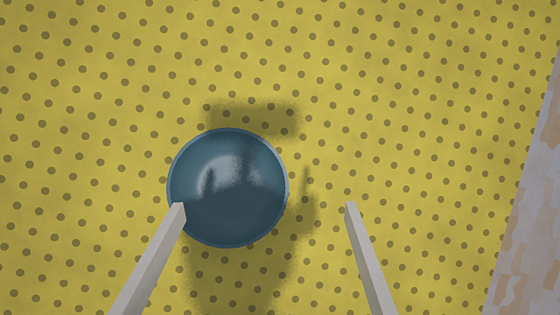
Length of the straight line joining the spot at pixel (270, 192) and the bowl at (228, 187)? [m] 0.04
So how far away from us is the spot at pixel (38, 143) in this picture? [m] 0.24
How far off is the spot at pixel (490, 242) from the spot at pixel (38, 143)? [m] 0.42
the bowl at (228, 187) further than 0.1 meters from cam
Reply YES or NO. YES.
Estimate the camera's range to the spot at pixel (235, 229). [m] 0.25
